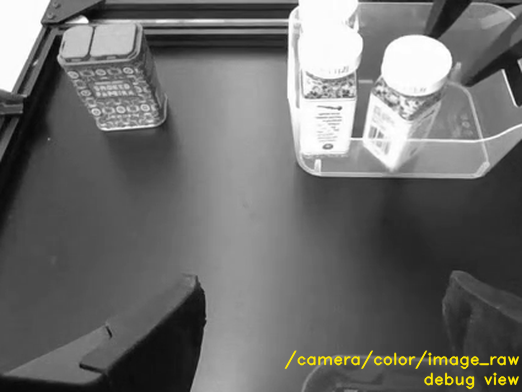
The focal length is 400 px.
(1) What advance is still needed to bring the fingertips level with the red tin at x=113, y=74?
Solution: 257 millimeters
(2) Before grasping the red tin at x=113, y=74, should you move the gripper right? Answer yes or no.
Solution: no
